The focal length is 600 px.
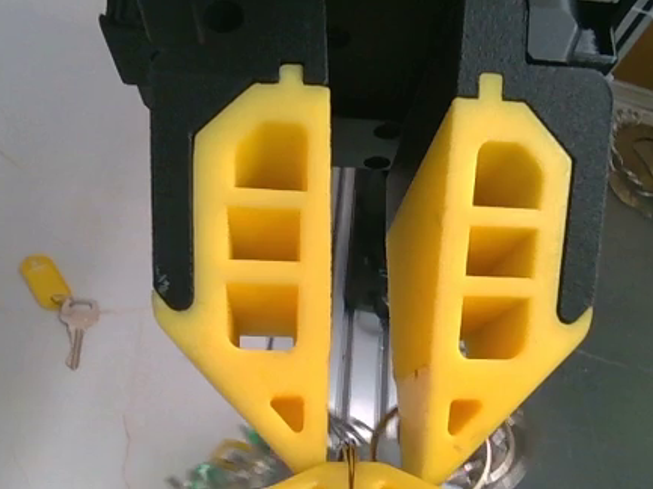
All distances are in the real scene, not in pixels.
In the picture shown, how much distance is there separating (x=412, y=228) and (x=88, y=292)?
0.369 metres

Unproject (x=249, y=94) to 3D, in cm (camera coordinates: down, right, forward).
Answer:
(-2.2, -1.1, 8.8)

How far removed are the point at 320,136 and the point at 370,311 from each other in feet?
1.303

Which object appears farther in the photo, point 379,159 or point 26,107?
point 26,107

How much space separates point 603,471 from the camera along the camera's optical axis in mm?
444

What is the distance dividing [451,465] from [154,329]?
362 mm

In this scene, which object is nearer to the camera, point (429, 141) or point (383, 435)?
point (429, 141)

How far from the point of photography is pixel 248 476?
38.0cm

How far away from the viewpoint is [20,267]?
0.428 metres

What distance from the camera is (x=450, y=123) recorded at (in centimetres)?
9.2

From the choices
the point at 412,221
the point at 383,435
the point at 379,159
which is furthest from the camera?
the point at 383,435

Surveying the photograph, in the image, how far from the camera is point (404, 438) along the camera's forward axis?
10.5 cm

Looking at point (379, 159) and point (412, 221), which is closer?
point (412, 221)

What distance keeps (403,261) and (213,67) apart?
0.176 ft

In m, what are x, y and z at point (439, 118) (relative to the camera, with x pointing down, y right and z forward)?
(-0.021, 0.019, 0.100)

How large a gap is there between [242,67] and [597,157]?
0.186 ft

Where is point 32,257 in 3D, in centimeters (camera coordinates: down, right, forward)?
(1.0, -21.3, 43.4)

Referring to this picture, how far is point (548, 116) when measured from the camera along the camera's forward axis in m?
0.092

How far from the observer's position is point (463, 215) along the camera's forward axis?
91mm

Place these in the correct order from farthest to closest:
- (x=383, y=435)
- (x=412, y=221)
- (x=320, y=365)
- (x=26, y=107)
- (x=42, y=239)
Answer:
(x=26, y=107) → (x=42, y=239) → (x=383, y=435) → (x=412, y=221) → (x=320, y=365)

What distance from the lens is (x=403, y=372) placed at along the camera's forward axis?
0.363ft

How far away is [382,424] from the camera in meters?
0.407

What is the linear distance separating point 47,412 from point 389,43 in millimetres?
355
